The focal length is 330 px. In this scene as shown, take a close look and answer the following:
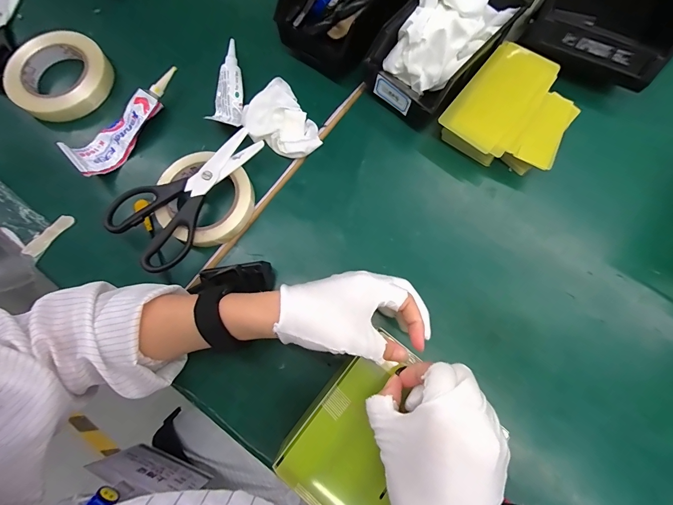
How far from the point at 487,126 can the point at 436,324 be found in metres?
0.239

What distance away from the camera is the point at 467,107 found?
1.274 ft

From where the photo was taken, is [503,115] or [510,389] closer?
[510,389]

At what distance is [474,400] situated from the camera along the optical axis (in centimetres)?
22.0

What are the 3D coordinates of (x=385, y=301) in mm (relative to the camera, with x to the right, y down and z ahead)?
(41, 42, 279)

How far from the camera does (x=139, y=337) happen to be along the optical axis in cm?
28.0

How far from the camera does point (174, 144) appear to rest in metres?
0.438

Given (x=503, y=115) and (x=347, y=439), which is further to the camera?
(x=503, y=115)

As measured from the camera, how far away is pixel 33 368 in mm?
259

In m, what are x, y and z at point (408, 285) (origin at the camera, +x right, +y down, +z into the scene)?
(0.069, 0.032, 0.314)

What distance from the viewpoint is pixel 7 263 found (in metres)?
0.765

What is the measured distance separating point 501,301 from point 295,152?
29.5 centimetres

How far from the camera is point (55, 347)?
28.3 cm

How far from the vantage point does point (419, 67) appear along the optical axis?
39.7 centimetres

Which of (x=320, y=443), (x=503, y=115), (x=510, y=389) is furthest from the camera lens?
(x=503, y=115)

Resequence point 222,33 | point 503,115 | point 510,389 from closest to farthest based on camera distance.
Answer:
point 510,389 → point 503,115 → point 222,33

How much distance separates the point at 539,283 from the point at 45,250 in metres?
0.578

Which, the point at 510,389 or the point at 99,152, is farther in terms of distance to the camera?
the point at 99,152

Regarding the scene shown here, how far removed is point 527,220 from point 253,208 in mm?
326

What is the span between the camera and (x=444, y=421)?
0.205 meters

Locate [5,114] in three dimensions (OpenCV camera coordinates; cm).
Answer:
(-44.8, -18.6, 44.4)

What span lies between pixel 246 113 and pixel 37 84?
12.04 inches

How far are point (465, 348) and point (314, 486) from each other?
0.201 metres
